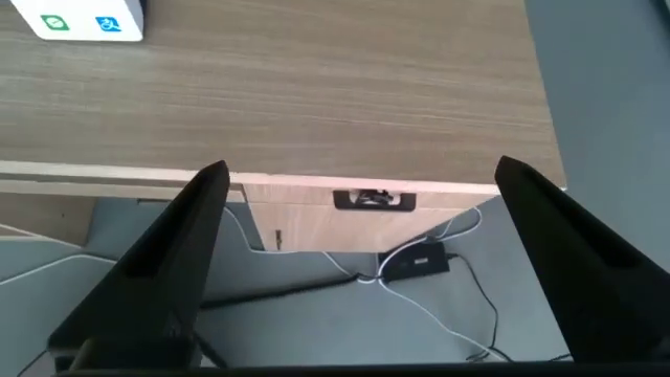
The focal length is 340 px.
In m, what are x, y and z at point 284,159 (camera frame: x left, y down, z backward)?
(0.047, -0.028, -0.336)

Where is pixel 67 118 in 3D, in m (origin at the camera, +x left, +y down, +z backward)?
(0.249, -0.066, -0.314)

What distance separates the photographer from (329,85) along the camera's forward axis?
0.368 meters

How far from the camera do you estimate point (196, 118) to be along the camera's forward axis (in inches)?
13.17

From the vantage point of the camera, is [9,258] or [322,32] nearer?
[322,32]

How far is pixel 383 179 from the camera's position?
1.130 ft

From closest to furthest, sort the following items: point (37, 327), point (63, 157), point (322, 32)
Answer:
point (63, 157) < point (322, 32) < point (37, 327)

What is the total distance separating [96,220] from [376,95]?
92.4 cm

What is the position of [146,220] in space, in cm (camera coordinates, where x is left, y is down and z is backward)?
(53.4, 9.3, -96.7)

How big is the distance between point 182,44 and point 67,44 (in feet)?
0.359

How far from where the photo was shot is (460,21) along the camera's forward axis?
0.424m

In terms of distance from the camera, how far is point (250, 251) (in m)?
1.003

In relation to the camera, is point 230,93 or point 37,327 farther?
point 37,327

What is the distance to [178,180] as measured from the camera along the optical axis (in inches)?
13.30

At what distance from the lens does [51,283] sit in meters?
0.878

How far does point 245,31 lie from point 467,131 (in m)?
0.271

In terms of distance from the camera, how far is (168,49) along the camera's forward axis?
350mm

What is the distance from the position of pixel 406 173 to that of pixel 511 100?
0.562ft

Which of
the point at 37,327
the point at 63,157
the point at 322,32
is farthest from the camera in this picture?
the point at 37,327

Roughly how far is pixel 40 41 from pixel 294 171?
28.4 centimetres

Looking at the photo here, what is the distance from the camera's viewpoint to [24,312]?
851 millimetres

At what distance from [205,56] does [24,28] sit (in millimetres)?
174

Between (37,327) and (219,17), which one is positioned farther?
(37,327)
